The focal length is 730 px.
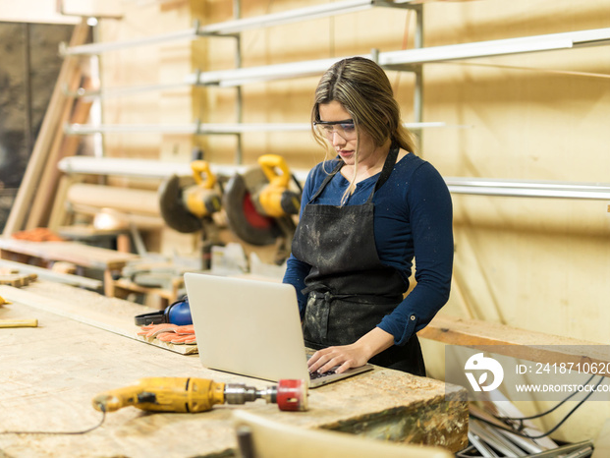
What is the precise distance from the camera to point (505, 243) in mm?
2957

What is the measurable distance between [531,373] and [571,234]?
65cm

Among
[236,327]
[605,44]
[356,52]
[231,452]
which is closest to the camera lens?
[231,452]

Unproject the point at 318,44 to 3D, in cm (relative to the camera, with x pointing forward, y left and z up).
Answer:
(374, -7, 95)

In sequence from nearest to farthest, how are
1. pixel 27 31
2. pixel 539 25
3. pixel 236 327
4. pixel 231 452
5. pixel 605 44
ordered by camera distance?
pixel 231 452 < pixel 236 327 < pixel 605 44 < pixel 539 25 < pixel 27 31

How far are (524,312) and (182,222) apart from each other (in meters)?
1.80

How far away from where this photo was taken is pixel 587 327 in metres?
2.72

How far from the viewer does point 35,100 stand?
523 centimetres

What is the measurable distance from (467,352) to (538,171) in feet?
2.75

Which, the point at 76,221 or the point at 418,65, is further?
the point at 76,221

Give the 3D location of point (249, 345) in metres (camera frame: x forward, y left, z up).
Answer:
(1.49, 0.11, -0.24)

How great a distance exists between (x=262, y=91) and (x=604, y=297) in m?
2.22

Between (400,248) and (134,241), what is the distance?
3475 millimetres

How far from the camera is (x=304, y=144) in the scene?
382 cm

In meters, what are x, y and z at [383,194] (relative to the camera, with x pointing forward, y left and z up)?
(1.83, -0.20, 0.09)

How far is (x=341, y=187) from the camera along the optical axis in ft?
6.41

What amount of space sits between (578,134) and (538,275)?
56 cm

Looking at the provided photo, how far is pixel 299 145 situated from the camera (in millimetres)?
3852

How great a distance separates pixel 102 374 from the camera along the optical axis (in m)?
1.57

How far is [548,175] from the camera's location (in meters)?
2.77

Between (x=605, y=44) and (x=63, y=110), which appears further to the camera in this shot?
(x=63, y=110)

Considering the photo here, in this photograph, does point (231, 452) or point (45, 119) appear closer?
point (231, 452)

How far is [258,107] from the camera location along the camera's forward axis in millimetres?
4144
